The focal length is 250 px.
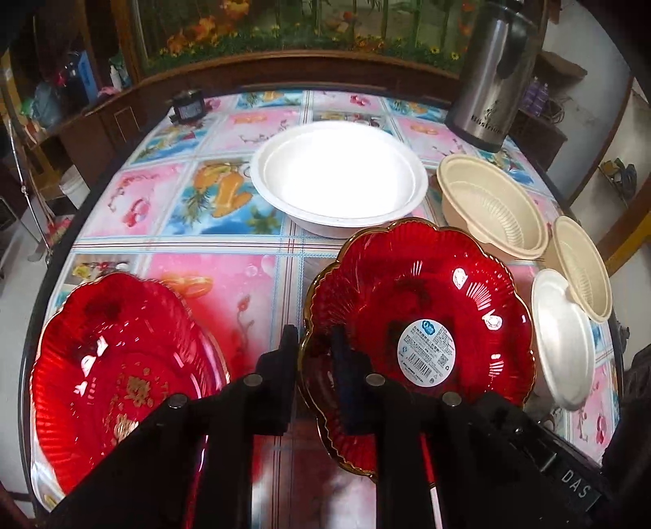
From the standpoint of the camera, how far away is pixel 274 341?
172 mm

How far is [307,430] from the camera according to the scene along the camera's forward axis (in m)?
0.14

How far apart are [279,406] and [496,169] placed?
32.7cm

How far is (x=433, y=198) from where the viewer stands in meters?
0.26

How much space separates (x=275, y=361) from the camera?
90 mm

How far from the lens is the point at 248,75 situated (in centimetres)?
86.1

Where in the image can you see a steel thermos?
[488, 73]

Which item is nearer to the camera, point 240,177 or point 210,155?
point 240,177

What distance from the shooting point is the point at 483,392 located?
12.3cm

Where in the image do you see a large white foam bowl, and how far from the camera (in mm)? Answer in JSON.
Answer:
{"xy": [338, 179], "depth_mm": 255}

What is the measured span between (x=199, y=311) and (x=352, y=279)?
0.397ft

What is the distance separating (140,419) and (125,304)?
8.9 centimetres

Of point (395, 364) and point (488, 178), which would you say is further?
point (488, 178)

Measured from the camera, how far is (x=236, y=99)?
39.8cm

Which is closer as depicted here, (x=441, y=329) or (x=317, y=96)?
(x=441, y=329)

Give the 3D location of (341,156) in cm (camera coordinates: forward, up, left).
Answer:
(24.5, 11.7, -3.0)

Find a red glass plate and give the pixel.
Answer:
[427, 293]

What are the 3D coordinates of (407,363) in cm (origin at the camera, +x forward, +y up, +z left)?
(13.7, -5.9, -5.7)

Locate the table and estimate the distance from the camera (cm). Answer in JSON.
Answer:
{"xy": [212, 281], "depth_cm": 19.6}

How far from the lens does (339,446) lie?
88mm

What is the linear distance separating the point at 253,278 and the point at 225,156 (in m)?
0.19
